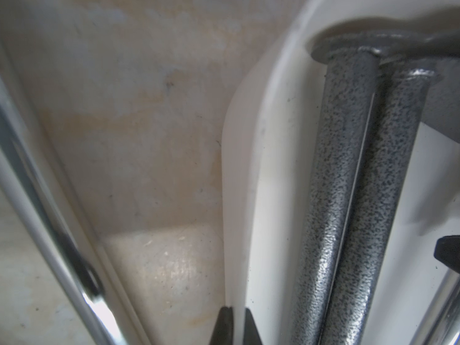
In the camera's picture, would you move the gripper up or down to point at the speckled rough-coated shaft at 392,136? Up
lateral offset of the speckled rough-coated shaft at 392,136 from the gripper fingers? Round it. 7 cm to the right
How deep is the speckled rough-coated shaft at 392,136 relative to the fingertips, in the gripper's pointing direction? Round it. About 3 cm
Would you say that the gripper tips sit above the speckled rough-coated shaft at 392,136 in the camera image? No
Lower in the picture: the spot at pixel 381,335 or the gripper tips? The spot at pixel 381,335
